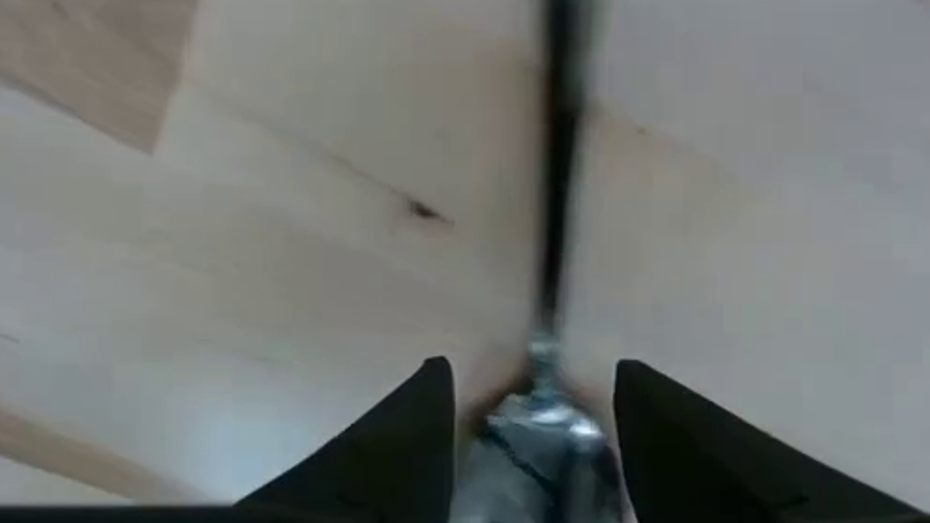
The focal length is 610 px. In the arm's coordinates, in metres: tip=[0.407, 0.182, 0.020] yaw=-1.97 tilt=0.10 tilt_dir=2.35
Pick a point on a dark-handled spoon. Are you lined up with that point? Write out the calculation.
Dark-handled spoon: pixel (555, 225)
Where the gripper would land: (535, 328)
Gap right in the image ≈ 0.003 m
Gap up in the image ≈ 0.023 m
Image right, in the arm's axes = (cos(yaw), sin(yaw)) = (cos(-1.97), sin(-1.97)) = (-0.389, -0.921)
Image up, in the arm's axes = (-sin(yaw), cos(yaw)) = (0.921, -0.389)
Move = gap right × image right + gap up × image up = 0.003 × (-0.389, -0.921) + 0.023 × (0.921, -0.389) = (0.020, -0.012) m
New position = tip + move = (0.407, 0.182) + (0.020, -0.012) = (0.427, 0.170) m
Length of the move = √(0.020² + (-0.012)²) = 0.023 m
Lined up (within 0.02 m)? 0.023 ≥ 0.02, so no
